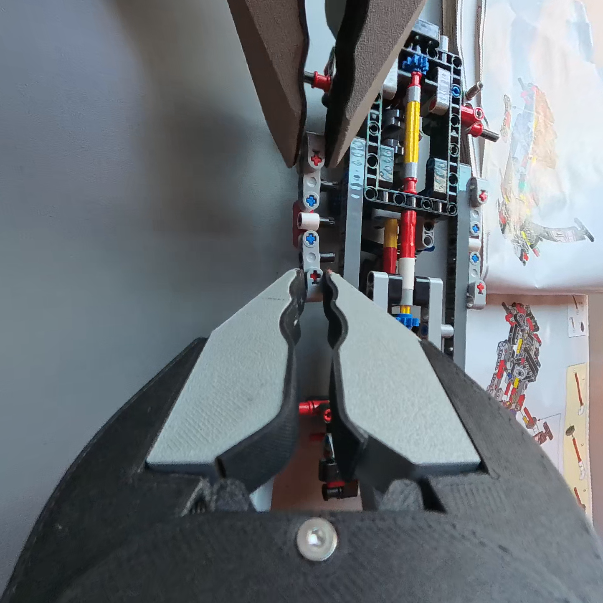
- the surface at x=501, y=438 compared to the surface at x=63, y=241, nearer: surface at x=501, y=438
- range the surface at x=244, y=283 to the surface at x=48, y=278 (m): 0.086
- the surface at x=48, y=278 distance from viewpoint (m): 0.150
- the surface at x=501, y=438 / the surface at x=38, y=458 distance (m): 0.177
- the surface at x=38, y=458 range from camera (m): 0.147
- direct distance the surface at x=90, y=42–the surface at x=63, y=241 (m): 0.090
